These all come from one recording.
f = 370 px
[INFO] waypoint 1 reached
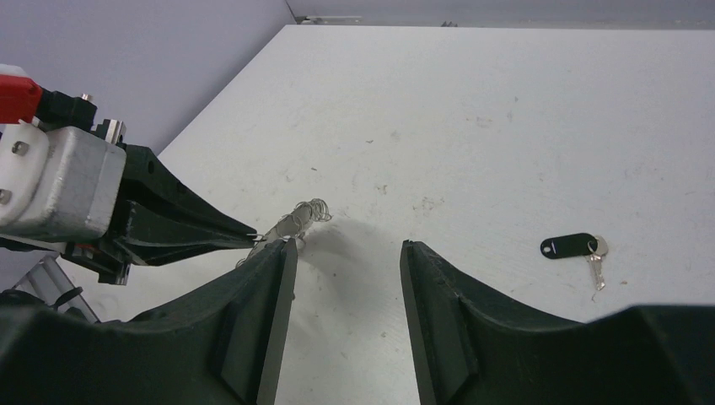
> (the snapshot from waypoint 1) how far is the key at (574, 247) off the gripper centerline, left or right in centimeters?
right: 21.1cm
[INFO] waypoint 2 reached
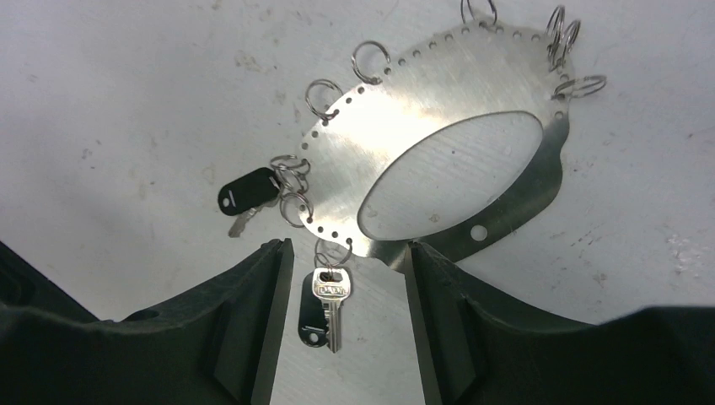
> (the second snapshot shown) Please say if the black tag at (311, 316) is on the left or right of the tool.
left
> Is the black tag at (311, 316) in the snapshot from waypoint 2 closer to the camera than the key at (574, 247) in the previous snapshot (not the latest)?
yes
